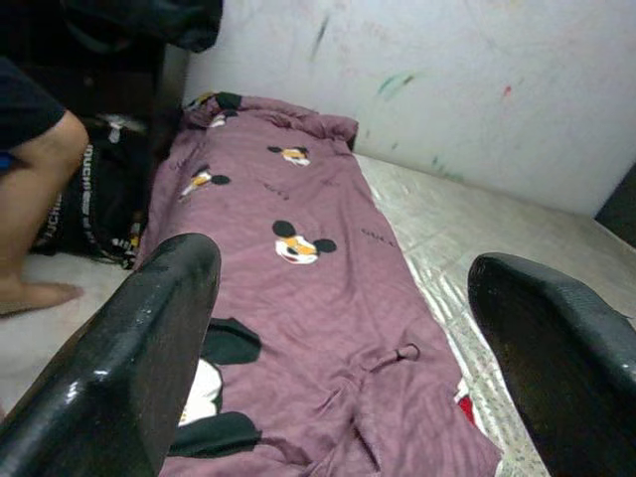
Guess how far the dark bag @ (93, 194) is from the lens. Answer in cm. 111.6 centimetres
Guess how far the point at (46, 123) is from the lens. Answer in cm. 81.3 centimetres
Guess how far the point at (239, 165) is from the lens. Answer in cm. 104.8 centimetres
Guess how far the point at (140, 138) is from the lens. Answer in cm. 112.4 centimetres
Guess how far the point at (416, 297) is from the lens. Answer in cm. 78.2 centimetres
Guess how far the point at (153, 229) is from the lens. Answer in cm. 117.4 centimetres
